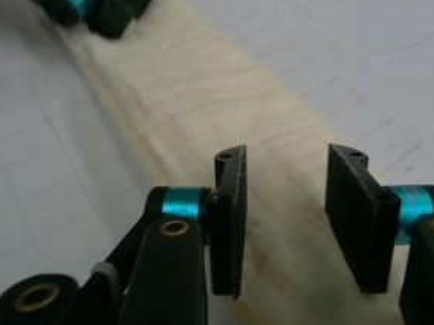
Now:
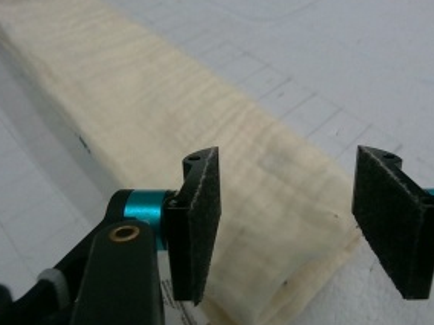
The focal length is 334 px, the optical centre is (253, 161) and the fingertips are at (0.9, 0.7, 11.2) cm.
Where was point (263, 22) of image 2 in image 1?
[377, 52]
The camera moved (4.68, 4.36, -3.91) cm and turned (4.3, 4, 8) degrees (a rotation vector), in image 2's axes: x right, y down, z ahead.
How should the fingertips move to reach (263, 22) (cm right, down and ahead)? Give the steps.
In image 1: (377, 52)
Lens distortion: small
Corrected for the turn = (377, 52) rotated by (-4.3, -4, -8) degrees = (335, 67)
Disparity in x = 335 - 263 = 72 px
Pixels from centre = 335 - 253 = 82 px
Depth = (focal length · move right - pixels from centre · move ahead) / disparity = (334 · 4.68 - 82 · (-3.91)) / 72 = (1563.12 - (-320.62)) / 72 = 1883.74 / 72 = 26.2 cm
Right of the camera = (x - centre x) · depth / focal length = (263 - 253) · 26.2 / 334 = 0.8 cm
Down from the camera = (y - centre y) · depth / focal length = (22 - 161) · 26.2 / 334 = -10.9 cm
Offset = (right, down, depth) - fingertips = (0.8, -10.9, 26.2) - (0.9, 0.7, 11.2) = (-0.1, -11.6, 15.0) cm
Between the fingers? no
